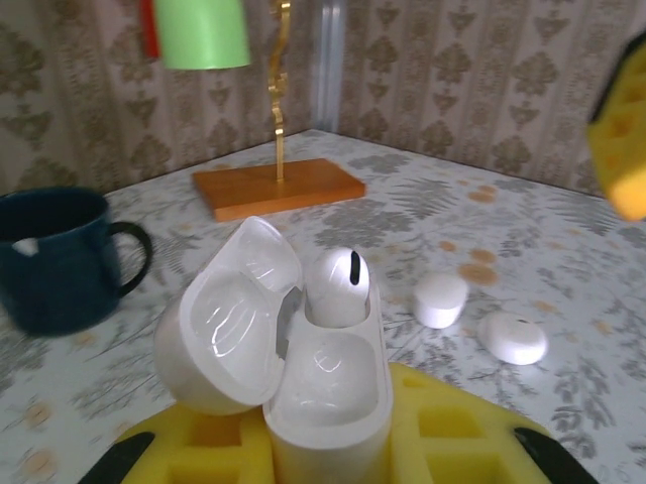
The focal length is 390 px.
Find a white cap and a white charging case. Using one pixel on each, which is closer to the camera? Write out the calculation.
White cap: pixel (440, 292), depth ≈ 32.6 cm
White charging case: pixel (238, 347), depth ≈ 6.2 cm
Comparison: 6.2 < 32.6
Closer to the camera: white charging case
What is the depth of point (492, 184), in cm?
63.5
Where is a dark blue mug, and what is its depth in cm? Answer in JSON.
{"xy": [62, 286], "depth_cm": 27.0}
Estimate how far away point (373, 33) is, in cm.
76.2
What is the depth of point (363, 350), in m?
0.073
